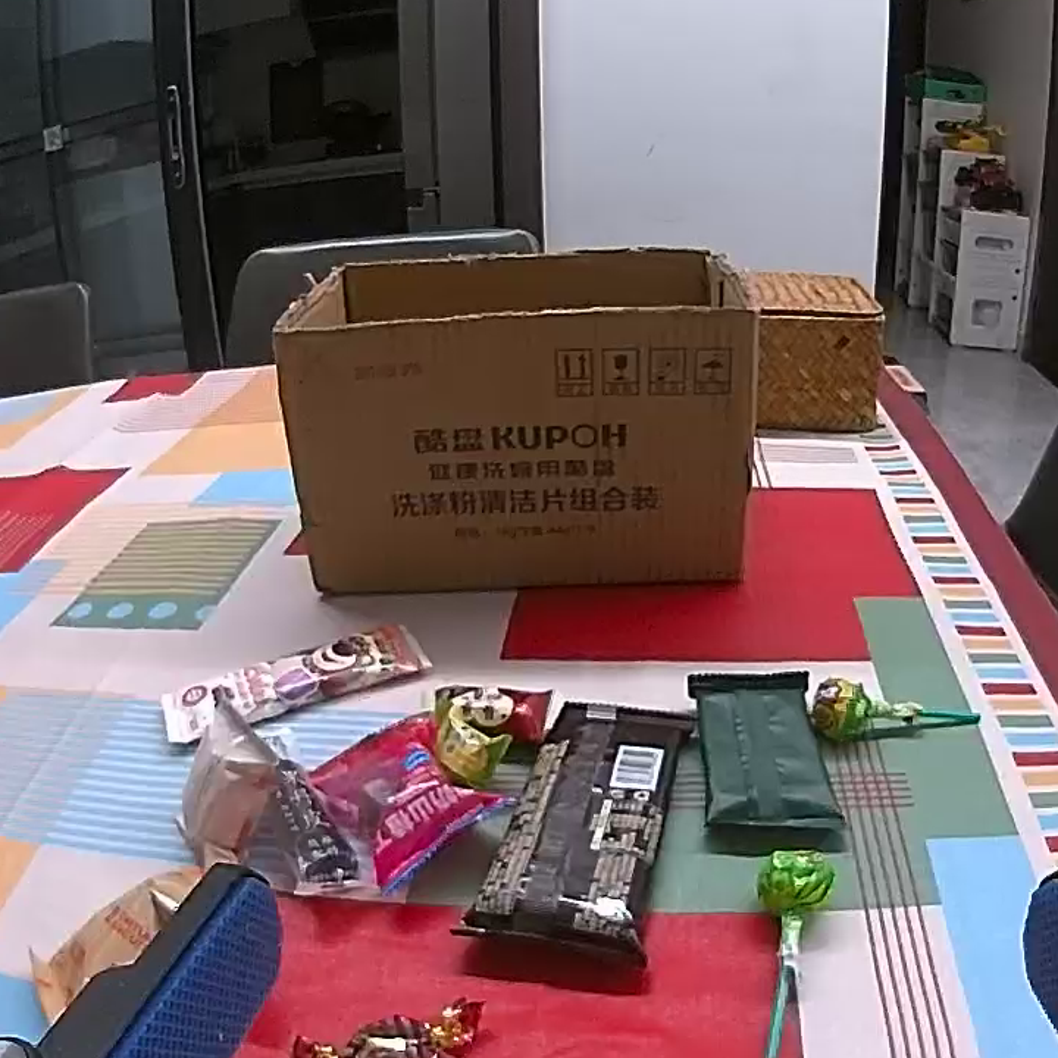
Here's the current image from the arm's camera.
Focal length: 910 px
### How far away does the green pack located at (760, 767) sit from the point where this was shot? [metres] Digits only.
0.344

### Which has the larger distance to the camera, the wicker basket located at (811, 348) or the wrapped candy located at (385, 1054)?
wicker basket

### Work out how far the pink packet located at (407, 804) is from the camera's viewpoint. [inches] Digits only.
11.9

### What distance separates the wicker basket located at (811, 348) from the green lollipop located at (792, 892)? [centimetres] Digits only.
46.7

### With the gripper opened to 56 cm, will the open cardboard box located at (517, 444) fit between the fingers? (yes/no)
yes

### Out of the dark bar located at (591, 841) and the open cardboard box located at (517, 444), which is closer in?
dark bar

